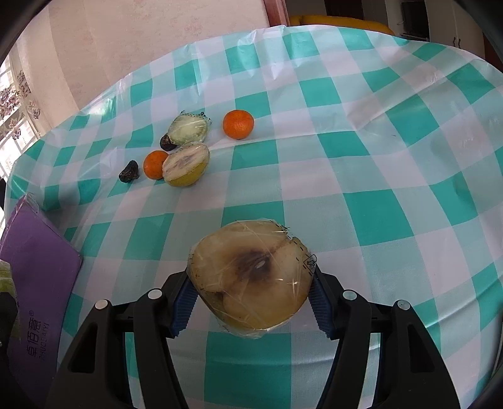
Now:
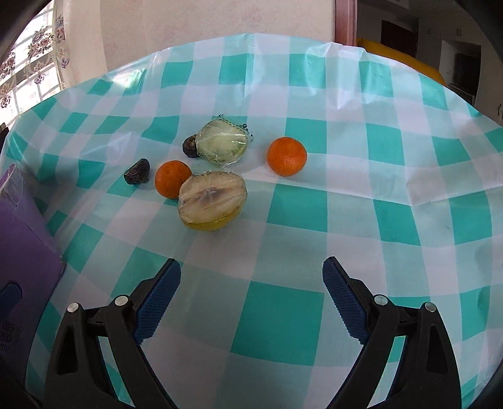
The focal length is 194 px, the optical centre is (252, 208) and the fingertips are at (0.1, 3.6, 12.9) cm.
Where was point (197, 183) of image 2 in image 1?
[174, 157]
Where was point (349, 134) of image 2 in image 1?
[287, 94]
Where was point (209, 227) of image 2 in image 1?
[186, 180]
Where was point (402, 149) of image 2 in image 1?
[336, 91]
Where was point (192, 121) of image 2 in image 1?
[163, 124]
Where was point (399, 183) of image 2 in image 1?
[340, 117]
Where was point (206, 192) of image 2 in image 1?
[181, 160]
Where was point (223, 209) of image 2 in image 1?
[193, 163]
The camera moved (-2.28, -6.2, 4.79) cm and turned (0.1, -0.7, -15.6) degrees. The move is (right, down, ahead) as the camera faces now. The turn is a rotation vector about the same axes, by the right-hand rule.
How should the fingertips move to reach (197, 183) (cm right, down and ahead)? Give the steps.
Same point in image 1: (174, 157)
Lens distortion: too large to triangulate
Estimated depth ≈ 17.2 cm
Right of the camera ≈ -5.1 cm
Down from the camera ≈ -2.3 cm
Offset = (right, down, depth) - fingertips = (-5.1, -2.3, 17.2) - (0.1, 3.6, 12.9) = (-5.2, -5.9, 4.3) cm
If I closed now, would that point be between the fingertips? no
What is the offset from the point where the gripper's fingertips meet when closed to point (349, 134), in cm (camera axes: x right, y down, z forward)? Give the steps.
Same point in image 1: (287, 94)
Lens distortion: too large to triangulate
Estimated depth ≈ 22.2 cm
Right of the camera ≈ 12.9 cm
Down from the camera ≈ -9.9 cm
Offset = (right, down, depth) - fingertips = (12.9, -9.9, 22.2) - (0.1, 3.6, 12.9) = (12.8, -13.5, 9.3) cm
If I closed now, would that point be between the fingertips? no
